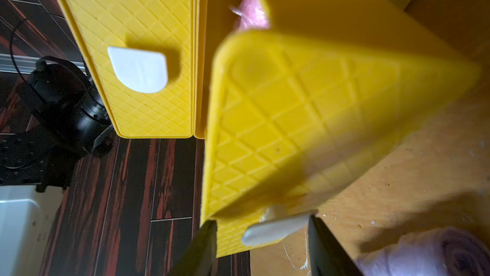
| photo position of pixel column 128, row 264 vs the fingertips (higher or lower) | lower |
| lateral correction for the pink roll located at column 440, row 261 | right |
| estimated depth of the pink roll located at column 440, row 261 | 9.5 centimetres |
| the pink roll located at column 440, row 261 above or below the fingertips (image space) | below |
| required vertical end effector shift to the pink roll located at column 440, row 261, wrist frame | down by 1.3 centimetres |
